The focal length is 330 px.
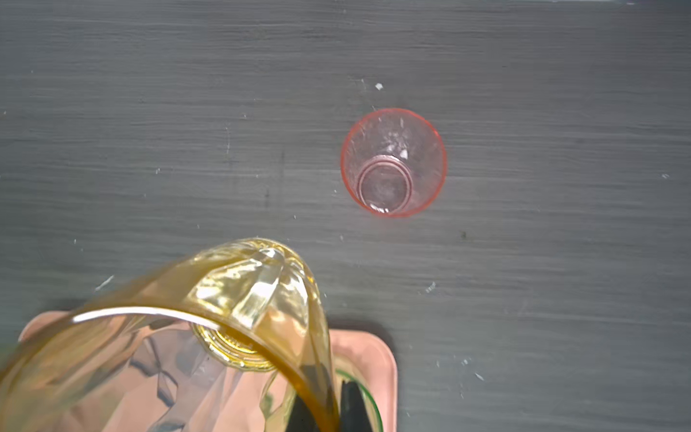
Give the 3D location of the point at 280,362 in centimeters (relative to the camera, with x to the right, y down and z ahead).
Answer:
(-1.6, 3.3, 7.8)

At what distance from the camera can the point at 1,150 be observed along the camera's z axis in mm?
371

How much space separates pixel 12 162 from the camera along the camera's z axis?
36.8 centimetres

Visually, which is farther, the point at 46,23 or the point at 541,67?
the point at 46,23

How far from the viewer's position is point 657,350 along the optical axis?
314 millimetres

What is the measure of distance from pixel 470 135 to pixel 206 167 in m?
0.291

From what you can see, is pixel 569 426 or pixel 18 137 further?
pixel 18 137

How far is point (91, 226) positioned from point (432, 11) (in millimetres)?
445

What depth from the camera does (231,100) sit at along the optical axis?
1.208 feet

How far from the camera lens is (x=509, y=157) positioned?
346mm

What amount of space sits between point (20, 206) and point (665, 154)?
2.296 feet

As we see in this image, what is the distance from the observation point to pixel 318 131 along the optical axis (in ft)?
1.177

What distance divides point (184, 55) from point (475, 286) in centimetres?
40.6

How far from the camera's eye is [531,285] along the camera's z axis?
327mm

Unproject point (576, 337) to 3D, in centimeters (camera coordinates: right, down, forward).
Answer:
(22.4, 11.0, 31.8)

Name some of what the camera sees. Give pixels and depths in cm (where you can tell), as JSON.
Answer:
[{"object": "amber faceted transparent tumbler", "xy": [250, 286]}, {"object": "small pink tumbler", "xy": [393, 162], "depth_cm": 35.0}]

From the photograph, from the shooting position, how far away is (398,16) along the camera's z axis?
0.375 metres

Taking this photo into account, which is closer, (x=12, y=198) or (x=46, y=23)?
(x=12, y=198)
